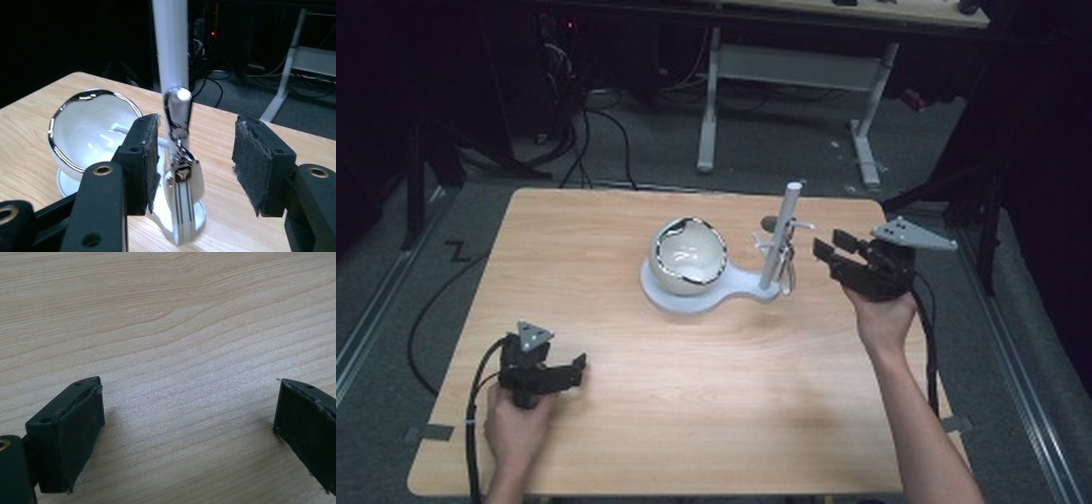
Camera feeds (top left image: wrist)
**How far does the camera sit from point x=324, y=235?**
4.9 centimetres

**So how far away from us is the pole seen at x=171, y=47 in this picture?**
15.2 centimetres

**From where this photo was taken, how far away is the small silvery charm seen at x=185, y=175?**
18.7 centimetres

